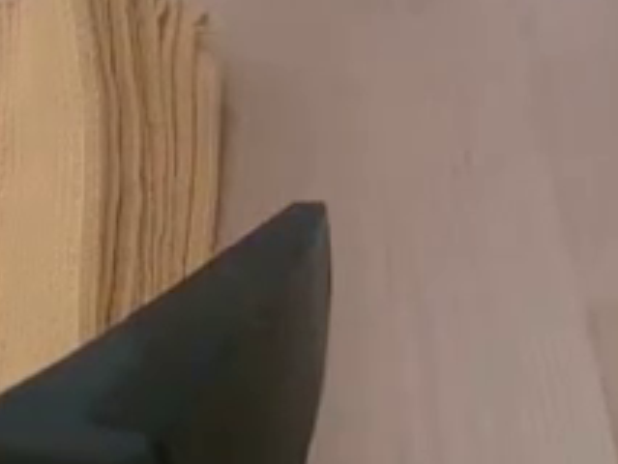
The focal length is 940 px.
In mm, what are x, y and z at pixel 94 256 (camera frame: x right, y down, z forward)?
(-47, 5, 222)

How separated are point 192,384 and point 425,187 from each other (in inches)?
7.37

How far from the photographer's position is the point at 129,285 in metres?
0.229

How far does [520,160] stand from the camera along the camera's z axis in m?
0.248

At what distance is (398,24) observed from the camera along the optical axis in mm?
290

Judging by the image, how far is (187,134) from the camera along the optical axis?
0.269 meters

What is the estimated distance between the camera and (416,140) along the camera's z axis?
0.262 meters

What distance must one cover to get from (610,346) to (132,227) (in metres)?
0.118

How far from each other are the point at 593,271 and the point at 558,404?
35 millimetres

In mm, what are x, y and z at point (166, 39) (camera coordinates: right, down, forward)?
(-41, -57, 280)

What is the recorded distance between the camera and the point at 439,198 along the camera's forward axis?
0.249 m

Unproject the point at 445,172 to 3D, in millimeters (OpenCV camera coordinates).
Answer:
(38, -16, 253)

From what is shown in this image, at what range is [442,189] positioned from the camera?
0.251m

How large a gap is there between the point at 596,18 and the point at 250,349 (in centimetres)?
21.9

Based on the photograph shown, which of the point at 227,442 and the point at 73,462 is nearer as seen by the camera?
the point at 73,462

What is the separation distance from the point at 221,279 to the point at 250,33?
23.0 cm

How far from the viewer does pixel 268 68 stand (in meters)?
0.295

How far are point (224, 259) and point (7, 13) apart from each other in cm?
23.8

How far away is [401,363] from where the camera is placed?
227 millimetres
